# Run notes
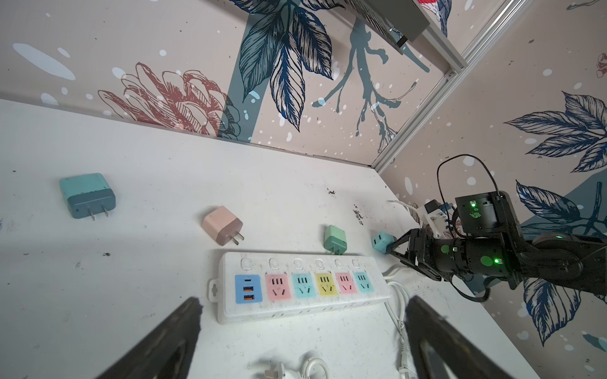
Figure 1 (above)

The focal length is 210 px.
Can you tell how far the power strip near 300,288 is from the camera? 30.9 cm
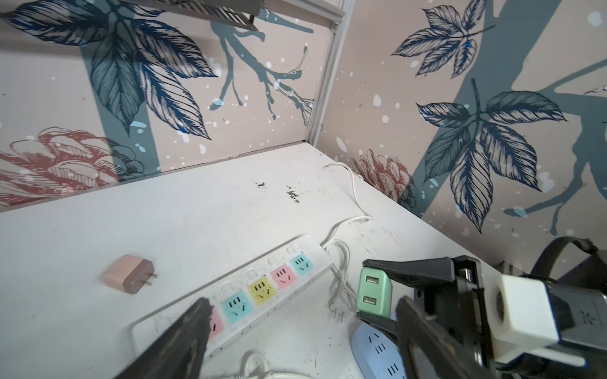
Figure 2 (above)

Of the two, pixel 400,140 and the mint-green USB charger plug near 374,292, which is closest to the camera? the mint-green USB charger plug near 374,292
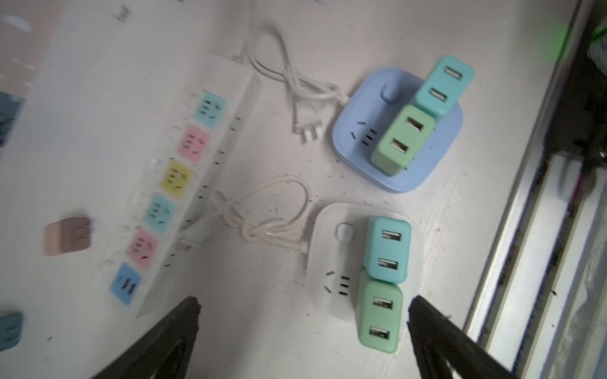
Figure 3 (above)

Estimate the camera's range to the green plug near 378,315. 14.4 cm
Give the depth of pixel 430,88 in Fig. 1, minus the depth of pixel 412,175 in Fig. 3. 54.3 cm
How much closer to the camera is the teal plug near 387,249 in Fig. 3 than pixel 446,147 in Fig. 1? 56.2 cm
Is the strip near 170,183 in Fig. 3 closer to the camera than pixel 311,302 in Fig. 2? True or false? true
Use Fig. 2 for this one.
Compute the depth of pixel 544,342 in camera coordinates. 11.3 cm
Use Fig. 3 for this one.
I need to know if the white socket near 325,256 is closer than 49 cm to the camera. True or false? true
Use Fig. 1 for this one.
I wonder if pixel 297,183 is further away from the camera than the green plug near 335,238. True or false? true
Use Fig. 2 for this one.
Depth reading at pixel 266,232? 46.0 cm
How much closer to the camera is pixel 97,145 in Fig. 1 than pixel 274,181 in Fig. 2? 27.7 cm
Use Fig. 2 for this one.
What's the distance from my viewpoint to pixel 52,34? 34.3 cm
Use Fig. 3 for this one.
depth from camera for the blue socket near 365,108 20.8 cm
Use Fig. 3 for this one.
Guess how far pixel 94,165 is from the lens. 31.9 cm
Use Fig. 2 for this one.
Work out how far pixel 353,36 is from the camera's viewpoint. 69.5 cm
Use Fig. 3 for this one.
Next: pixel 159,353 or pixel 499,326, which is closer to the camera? pixel 159,353
